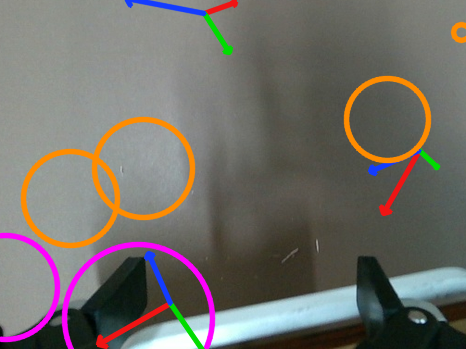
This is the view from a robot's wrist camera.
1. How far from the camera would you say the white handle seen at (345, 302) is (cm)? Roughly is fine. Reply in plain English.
I'd say 16 cm.
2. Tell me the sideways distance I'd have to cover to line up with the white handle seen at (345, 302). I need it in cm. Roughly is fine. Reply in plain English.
It's 4 cm to the right.
